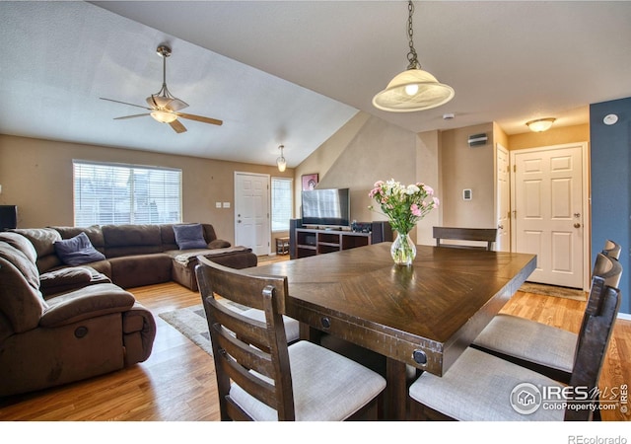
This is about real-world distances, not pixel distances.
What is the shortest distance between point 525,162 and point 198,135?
5.45 m

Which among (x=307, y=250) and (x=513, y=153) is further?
(x=307, y=250)

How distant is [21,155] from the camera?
4340 mm

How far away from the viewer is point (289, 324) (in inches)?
61.2

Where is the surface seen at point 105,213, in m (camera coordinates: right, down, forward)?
(-3.70, -0.15, 5.10)

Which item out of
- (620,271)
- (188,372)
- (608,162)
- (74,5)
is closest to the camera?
(620,271)

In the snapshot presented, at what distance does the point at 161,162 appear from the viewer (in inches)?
223

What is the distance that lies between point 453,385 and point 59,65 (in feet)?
15.3

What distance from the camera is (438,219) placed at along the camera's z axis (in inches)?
169

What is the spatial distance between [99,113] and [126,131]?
56 cm

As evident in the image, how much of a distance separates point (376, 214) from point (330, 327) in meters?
4.84

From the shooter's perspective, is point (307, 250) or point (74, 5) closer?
point (74, 5)

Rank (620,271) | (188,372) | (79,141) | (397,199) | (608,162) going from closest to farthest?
(620,271), (397,199), (188,372), (608,162), (79,141)

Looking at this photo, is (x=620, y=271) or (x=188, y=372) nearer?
(x=620, y=271)

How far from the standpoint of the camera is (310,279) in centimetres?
136

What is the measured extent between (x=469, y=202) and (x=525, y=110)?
1303 millimetres

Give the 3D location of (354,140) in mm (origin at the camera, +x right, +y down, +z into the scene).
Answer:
(816, -1704, 6043)

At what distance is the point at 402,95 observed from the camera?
1792 millimetres

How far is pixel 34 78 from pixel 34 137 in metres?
1.53

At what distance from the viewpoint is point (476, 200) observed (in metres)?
4.05

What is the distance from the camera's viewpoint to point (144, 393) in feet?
5.94

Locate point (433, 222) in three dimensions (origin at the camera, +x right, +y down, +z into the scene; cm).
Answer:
(177, 1, 433)

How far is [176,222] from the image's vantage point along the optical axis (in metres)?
5.86
